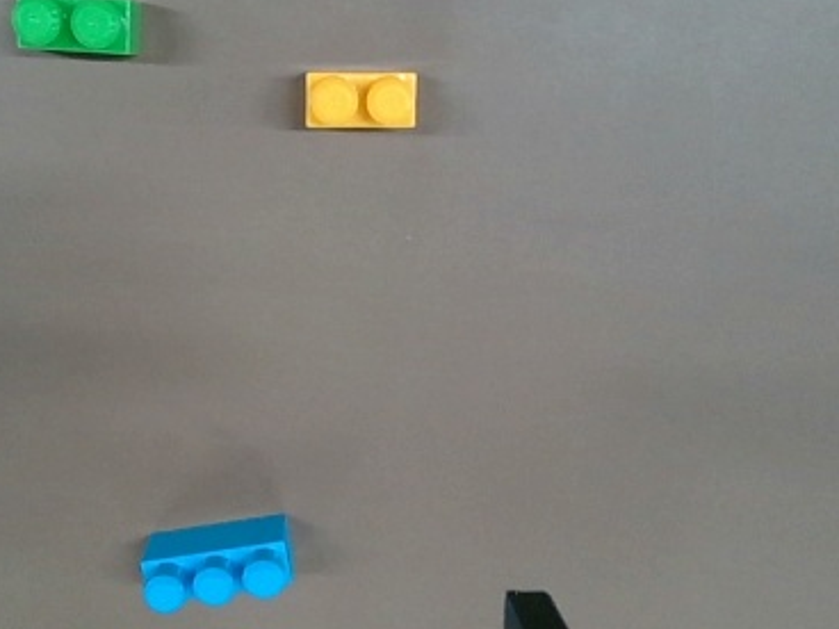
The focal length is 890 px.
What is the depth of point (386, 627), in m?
0.627
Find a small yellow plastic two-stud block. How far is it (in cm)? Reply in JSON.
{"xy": [345, 101], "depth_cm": 49.3}
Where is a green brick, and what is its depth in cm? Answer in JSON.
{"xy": [51, 21], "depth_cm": 48.4}
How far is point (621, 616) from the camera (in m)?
0.625
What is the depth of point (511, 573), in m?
0.616
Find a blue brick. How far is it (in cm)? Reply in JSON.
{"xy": [222, 561], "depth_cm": 56.8}
